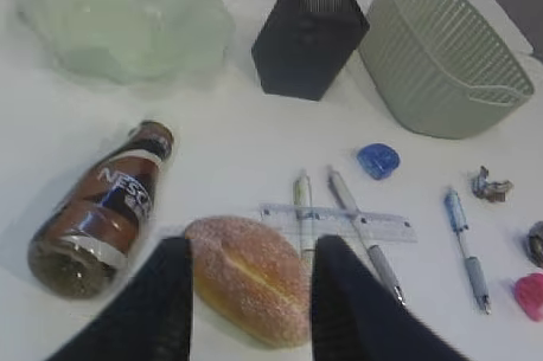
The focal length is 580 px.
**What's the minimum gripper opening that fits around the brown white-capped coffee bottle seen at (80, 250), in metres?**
0.052 metres

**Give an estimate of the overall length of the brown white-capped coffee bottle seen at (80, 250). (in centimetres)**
14.7 centimetres

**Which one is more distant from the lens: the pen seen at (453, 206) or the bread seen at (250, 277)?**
the pen

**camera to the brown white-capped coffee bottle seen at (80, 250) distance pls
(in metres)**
0.356 metres

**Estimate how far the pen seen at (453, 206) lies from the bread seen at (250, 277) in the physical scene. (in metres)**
0.306 metres

